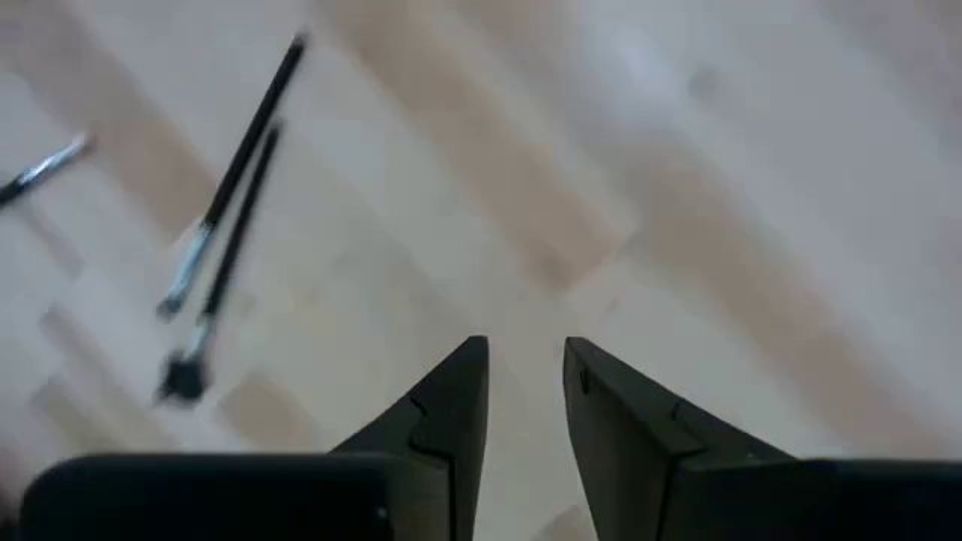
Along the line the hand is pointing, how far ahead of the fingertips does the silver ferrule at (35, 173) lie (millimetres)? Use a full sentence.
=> Depth-wise, along the approach, the silver ferrule at (35, 173) lies in front of the fingers by 161 mm.
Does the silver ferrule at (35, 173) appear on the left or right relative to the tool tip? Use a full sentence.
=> In the photo, the silver ferrule at (35, 173) is found to the left of the gripper.
